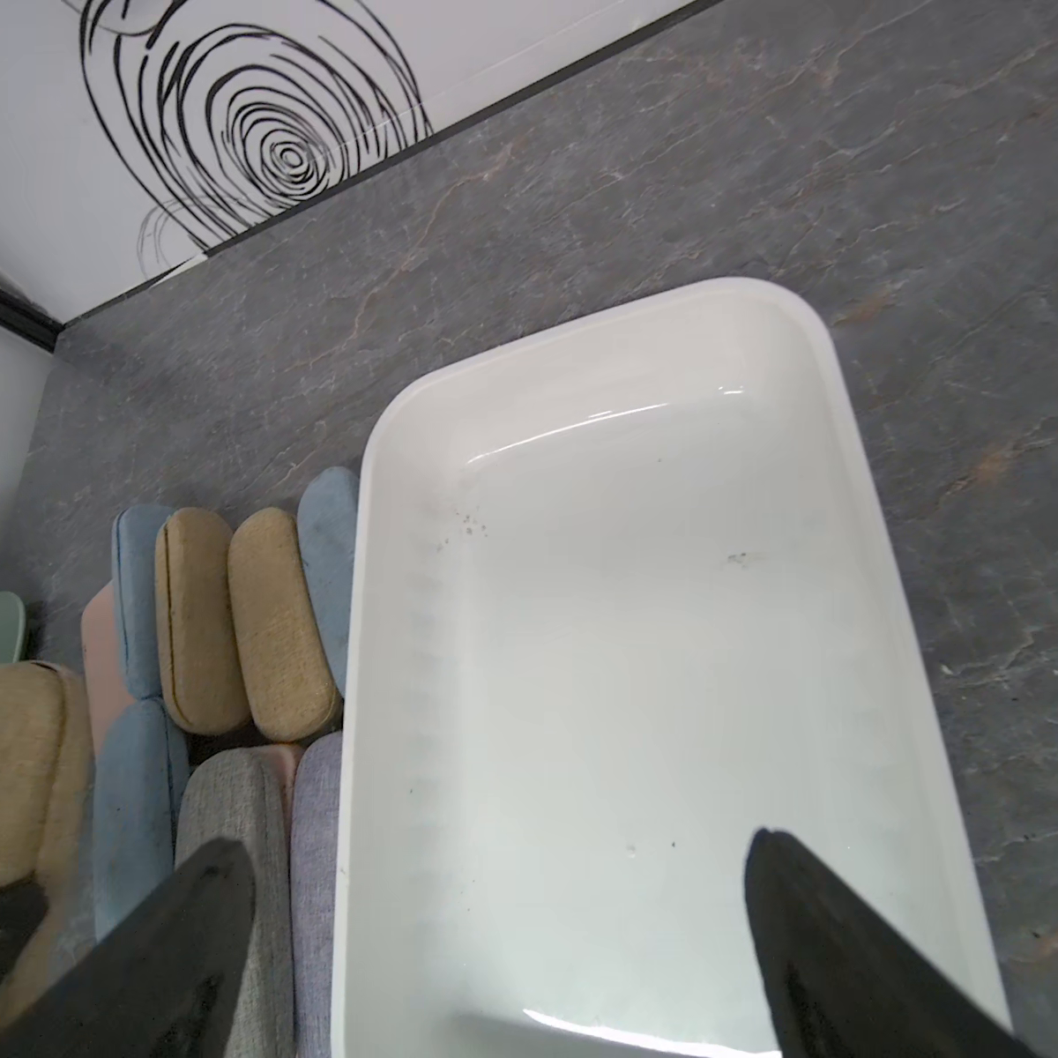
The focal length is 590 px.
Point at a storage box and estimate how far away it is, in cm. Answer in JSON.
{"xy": [850, 441], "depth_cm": 23.7}
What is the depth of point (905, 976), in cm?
6.4
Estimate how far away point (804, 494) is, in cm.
29.9
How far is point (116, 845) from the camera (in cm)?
35.3
